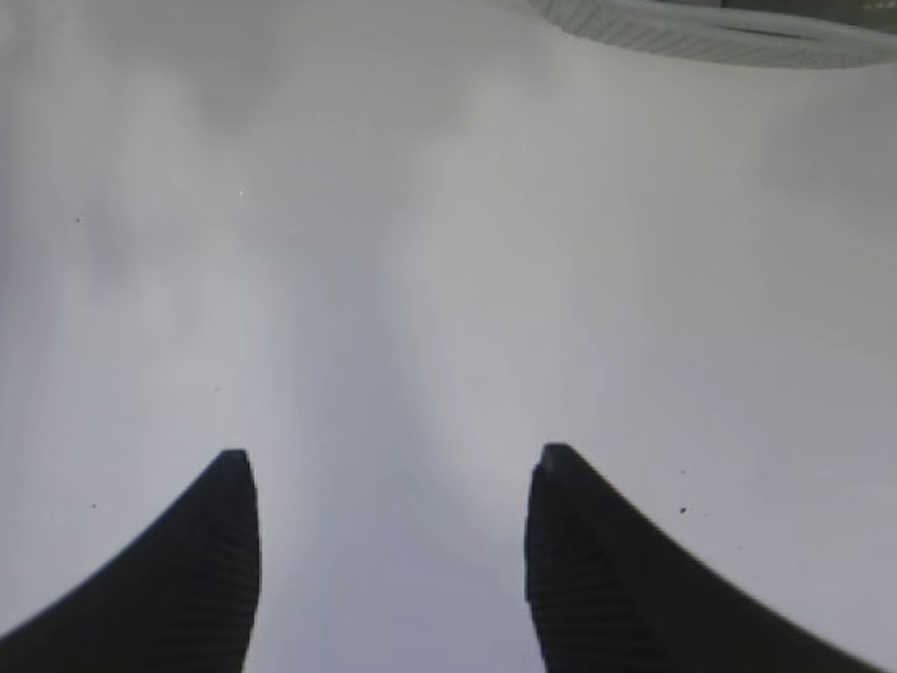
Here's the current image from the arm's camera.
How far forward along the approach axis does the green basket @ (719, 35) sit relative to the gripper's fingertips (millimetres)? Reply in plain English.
About 121 millimeters along the axis.
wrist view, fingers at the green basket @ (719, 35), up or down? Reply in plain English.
I'd say up.
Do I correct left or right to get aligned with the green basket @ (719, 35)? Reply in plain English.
It's right for the green basket @ (719, 35).
